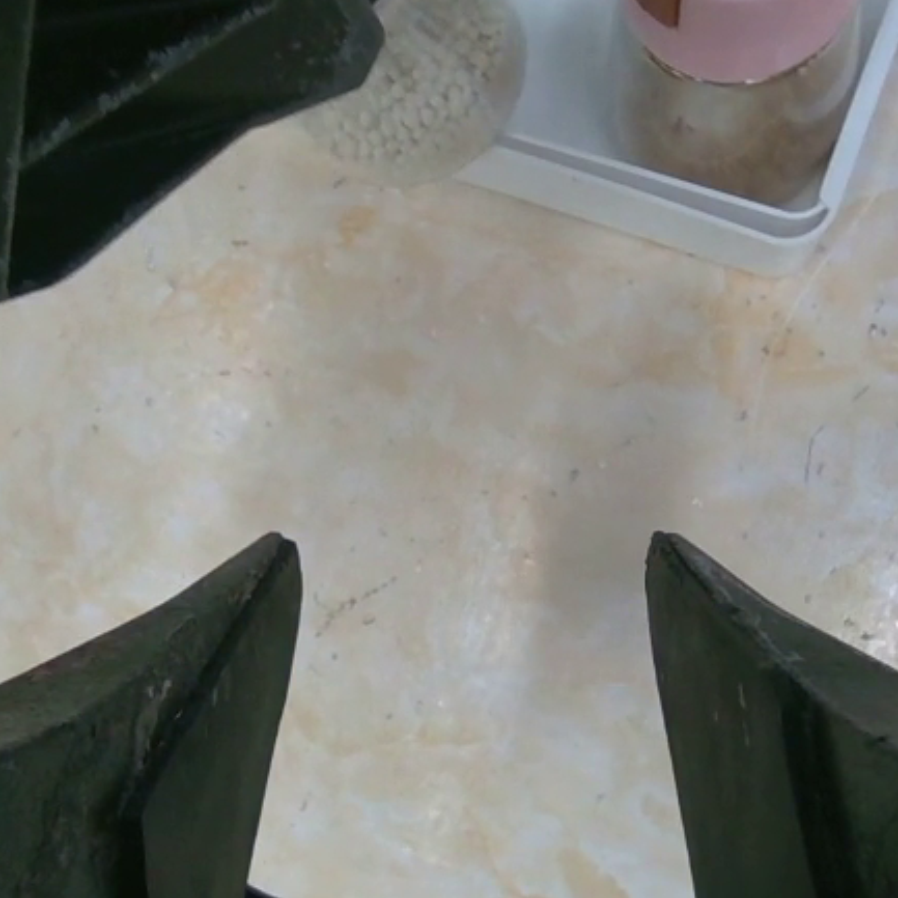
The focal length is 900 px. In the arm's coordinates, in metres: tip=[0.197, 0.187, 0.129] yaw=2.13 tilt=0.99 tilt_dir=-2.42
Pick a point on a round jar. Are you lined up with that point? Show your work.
Round jar: pixel (426, 115)
Spot straight below the gripper: (571, 537)
Gap right in the picture ≈ -0.019 m
Gap up in the picture ≈ 0.091 m
Picture right, in the arm's axes = (cos(yaw), sin(yaw)) = (cos(2.13), sin(2.13)) = (-0.531, 0.848)
Picture up, in the arm's axes = (-sin(yaw), cos(yaw)) = (-0.848, -0.531)
Move = gap right · picture right + gap up · picture up = -0.019 · (-0.531, 0.848) + 0.091 · (-0.848, -0.531) = (-0.067, -0.064) m
New position = tip + move = (0.197, 0.187) + (-0.067, -0.064) = (0.130, 0.123) m
Length of the move = √((-0.067)² + (-0.064)²) = 0.093 m
Lined up (within 0.02 m)? 0.093 ≥ 0.02, so no
